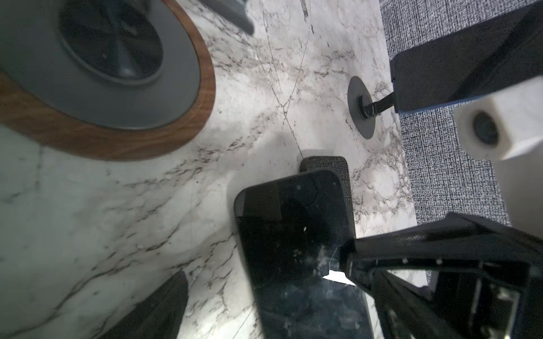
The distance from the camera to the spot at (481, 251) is 92 mm.
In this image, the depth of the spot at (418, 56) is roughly 218 mm.
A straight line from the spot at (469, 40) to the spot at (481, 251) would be 215 mm long.
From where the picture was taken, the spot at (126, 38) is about 83 mm away.
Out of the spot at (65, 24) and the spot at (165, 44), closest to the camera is the spot at (65, 24).
